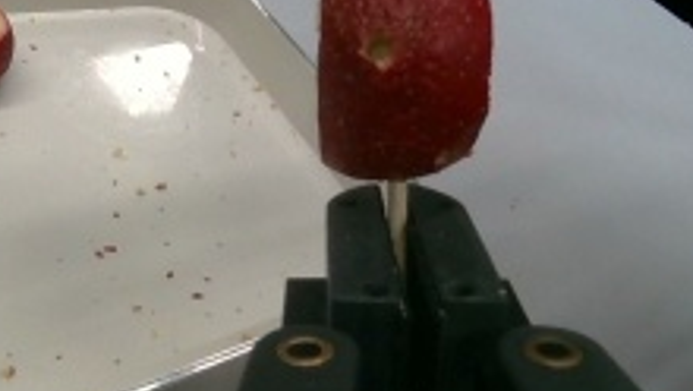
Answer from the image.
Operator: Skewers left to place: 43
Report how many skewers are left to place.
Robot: There are 43 skewers left to place.
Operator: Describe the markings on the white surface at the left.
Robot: It is scattered with small brown and reddish specks.
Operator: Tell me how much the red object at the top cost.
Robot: I can't tell what the red object cost from a photo.
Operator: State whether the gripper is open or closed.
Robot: The gripper is closed on a thin, pale stick.
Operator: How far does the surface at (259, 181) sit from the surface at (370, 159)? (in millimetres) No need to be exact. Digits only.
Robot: 121
